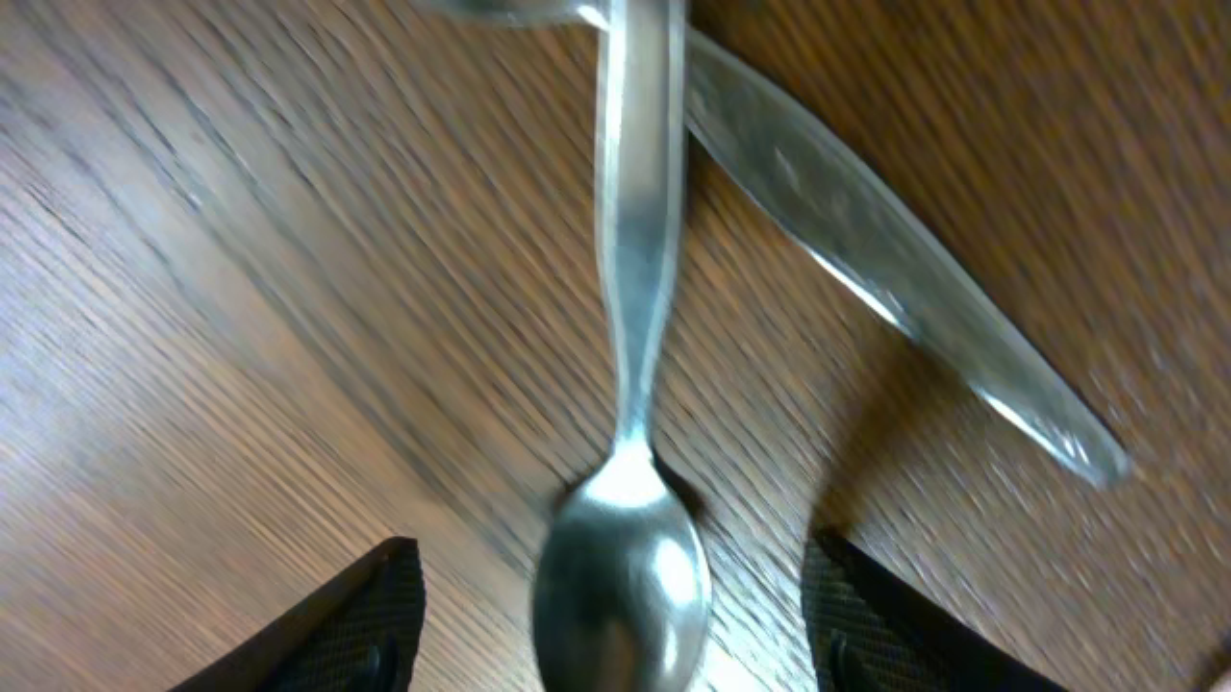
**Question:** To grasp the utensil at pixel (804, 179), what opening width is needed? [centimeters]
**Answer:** 1.1 cm

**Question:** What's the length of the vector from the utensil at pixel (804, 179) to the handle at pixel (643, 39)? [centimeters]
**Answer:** 2.5 cm

